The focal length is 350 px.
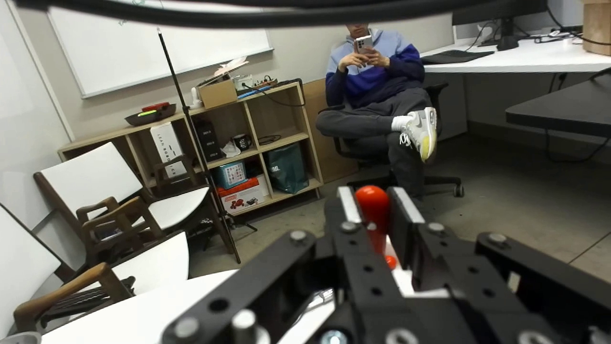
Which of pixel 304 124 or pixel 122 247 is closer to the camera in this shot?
pixel 122 247

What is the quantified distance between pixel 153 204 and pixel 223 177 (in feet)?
1.420

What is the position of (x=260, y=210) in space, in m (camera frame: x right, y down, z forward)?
(-0.308, 0.272, 2.446)

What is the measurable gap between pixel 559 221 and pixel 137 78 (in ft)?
7.744

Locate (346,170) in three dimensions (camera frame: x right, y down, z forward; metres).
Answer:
(0.295, -0.008, 2.473)

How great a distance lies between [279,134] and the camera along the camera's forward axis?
2324mm

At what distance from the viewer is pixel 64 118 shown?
78.89 inches

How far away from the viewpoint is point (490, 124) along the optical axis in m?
2.655

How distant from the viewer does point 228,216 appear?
6.911ft

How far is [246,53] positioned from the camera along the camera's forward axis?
86.31 inches

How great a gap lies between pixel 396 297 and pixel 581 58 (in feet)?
5.146

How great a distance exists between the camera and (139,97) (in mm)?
2100

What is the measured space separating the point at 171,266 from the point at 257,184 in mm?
1058

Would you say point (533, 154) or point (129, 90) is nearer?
point (129, 90)

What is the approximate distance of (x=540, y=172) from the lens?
2.099m

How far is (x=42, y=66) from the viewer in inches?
75.87

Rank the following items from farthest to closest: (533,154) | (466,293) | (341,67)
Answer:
(533,154) → (341,67) → (466,293)

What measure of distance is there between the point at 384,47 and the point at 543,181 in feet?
3.895

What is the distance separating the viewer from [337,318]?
0.294 feet

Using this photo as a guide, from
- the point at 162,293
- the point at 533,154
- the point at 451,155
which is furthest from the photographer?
the point at 451,155

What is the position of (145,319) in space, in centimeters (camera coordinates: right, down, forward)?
(-20.4, 18.9, 44.9)

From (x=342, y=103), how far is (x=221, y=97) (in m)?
0.680

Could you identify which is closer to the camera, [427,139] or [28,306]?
[28,306]
